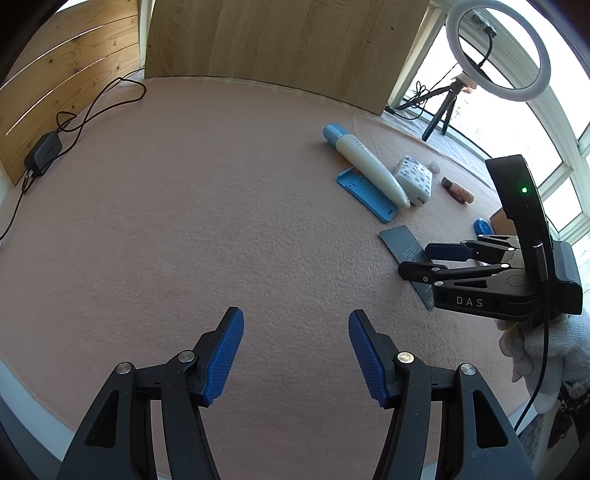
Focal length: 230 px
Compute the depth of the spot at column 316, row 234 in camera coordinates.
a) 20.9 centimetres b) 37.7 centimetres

a

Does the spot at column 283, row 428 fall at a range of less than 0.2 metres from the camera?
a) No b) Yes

b

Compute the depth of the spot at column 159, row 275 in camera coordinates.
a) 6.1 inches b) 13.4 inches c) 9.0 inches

a

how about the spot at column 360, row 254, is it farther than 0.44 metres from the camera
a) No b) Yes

a

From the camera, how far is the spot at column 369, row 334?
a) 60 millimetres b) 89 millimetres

b

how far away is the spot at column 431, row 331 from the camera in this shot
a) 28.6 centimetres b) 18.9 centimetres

b

